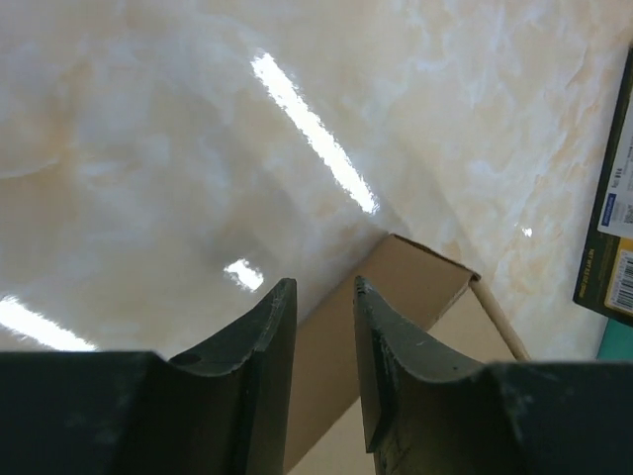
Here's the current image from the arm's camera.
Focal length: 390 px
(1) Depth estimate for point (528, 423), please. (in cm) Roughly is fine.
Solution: 3
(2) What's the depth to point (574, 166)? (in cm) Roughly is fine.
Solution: 26
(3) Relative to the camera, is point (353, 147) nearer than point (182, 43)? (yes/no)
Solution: No.
